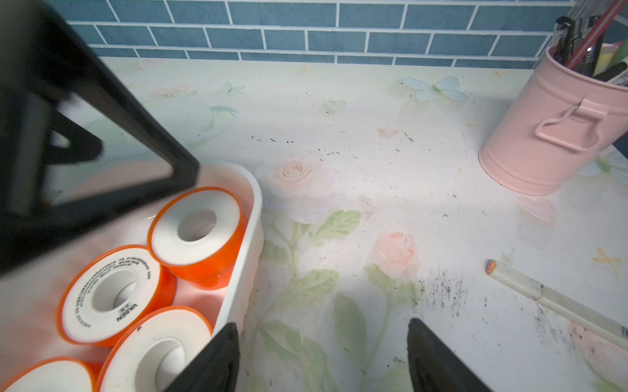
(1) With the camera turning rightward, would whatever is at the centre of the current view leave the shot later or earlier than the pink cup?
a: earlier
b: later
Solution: a
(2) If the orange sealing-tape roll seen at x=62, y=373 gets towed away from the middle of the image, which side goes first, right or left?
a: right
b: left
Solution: b
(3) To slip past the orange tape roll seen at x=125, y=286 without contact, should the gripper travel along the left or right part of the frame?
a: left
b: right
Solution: b
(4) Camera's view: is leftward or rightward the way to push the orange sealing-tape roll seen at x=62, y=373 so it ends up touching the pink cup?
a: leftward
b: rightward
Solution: b
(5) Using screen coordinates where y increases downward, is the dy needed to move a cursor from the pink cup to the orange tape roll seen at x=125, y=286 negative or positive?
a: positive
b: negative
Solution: a
